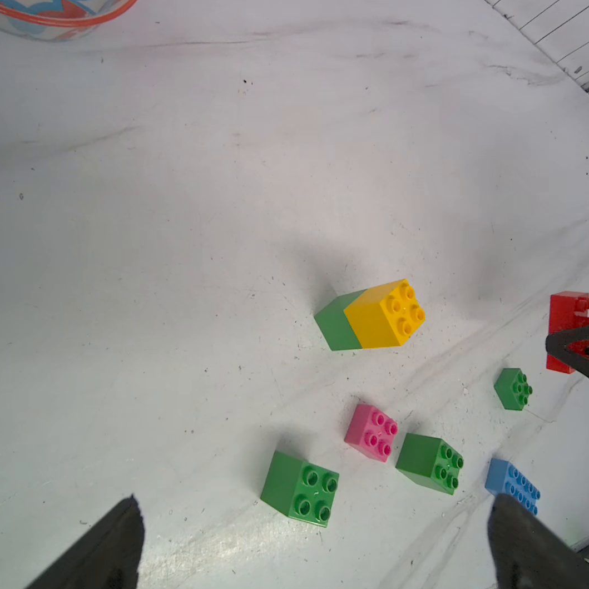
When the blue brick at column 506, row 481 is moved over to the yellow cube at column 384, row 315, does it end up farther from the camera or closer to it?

closer

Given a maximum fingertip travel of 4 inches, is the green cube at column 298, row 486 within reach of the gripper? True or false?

false

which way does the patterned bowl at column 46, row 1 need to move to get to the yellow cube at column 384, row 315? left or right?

right

